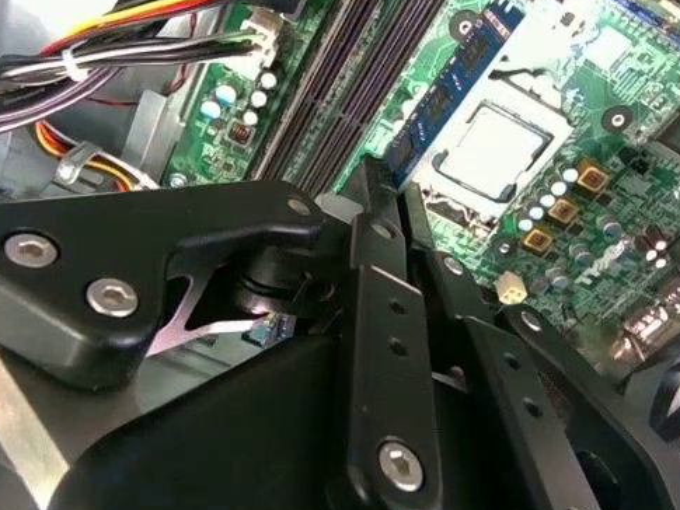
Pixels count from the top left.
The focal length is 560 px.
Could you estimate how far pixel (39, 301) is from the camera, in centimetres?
6.8 cm
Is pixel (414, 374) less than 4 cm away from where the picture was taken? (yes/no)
no
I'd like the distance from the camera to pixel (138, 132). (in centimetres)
24.4 cm
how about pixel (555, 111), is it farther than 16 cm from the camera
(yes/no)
yes
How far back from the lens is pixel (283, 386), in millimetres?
79 mm
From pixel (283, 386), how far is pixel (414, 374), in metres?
0.019 m
